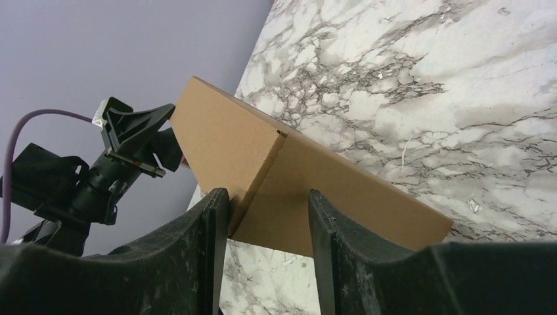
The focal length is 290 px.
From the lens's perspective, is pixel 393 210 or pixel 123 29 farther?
pixel 123 29

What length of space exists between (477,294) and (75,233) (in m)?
0.48

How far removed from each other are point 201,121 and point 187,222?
14.4 centimetres

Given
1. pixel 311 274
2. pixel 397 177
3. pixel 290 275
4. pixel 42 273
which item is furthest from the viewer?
pixel 290 275

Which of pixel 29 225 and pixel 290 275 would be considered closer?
pixel 290 275

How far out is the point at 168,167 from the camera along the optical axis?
0.39 m

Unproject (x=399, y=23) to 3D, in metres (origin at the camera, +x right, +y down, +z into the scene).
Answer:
(0.146, -0.166, 0.345)

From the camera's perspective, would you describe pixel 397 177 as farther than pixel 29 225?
No

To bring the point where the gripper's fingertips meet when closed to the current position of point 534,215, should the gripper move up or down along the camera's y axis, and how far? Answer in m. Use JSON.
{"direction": "down", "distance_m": 0.019}

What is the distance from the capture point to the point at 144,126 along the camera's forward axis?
0.37m

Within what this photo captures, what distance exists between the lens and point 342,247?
2.95 inches

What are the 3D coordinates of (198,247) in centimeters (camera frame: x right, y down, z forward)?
(-2.6, 2.8, 9.0)

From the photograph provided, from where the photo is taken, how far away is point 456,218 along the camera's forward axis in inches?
8.96

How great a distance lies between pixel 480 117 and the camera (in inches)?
9.35

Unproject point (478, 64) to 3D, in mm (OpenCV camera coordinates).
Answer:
(178, -85, 253)

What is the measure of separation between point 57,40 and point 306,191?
697 mm

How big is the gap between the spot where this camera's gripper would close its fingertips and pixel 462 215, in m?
0.17

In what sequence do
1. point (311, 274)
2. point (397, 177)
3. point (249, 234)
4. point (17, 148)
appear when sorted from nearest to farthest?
point (249, 234), point (397, 177), point (311, 274), point (17, 148)

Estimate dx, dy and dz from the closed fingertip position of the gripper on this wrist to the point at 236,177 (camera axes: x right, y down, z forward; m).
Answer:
(-0.017, -0.010, -0.006)

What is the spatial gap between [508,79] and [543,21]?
0.05m

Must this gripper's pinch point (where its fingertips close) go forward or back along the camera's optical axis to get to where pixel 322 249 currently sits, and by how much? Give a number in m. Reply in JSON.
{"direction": "back", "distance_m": 0.047}

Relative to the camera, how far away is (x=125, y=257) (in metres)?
0.06

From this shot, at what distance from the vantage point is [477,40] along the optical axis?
260 mm

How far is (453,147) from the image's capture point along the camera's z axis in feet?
0.81

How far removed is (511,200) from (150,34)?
73.7 cm

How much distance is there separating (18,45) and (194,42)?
1.136 feet

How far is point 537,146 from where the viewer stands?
0.20 metres
